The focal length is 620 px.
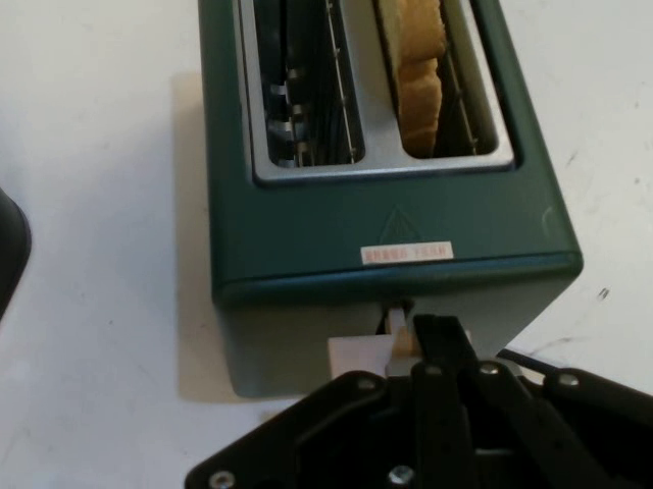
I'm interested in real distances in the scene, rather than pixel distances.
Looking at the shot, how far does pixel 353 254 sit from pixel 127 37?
1.052ft

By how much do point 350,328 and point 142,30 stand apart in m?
0.317

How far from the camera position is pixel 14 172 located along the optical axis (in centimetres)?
38.7

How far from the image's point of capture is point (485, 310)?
8.94 inches

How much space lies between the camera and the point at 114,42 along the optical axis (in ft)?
1.434

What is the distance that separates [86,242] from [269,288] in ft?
0.703

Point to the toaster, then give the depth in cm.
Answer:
(388, 234), 20.3 cm

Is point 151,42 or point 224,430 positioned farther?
point 151,42

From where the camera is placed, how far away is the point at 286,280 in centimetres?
19.5

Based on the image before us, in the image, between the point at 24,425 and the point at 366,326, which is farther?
the point at 24,425

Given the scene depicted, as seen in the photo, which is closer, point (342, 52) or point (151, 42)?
point (342, 52)

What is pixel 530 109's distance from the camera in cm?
23.2

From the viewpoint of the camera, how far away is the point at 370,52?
23.7cm

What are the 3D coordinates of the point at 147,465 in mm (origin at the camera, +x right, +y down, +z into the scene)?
(-91, 113, 317)

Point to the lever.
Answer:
[362,357]

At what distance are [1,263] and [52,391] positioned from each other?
2.95 inches

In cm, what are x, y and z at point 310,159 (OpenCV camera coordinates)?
(-0.9, -4.7, 33.9)

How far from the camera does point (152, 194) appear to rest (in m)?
0.386

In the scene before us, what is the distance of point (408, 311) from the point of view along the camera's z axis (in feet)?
0.704
